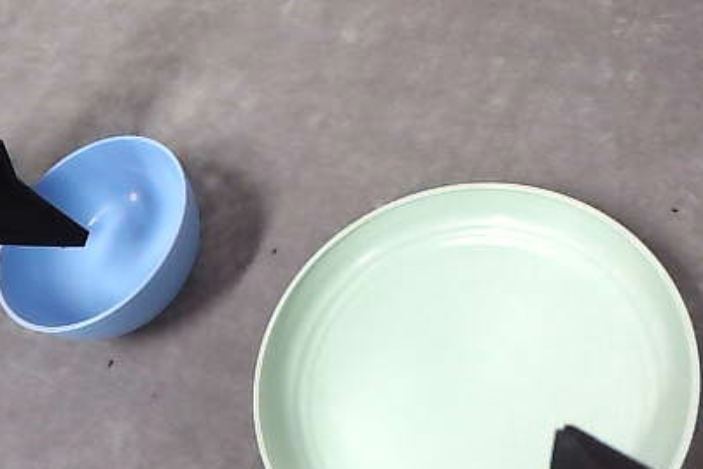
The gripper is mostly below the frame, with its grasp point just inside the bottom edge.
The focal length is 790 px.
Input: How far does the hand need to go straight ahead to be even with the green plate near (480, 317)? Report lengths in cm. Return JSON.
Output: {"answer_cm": 25}
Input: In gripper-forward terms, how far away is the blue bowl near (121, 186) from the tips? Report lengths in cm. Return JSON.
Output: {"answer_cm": 39}
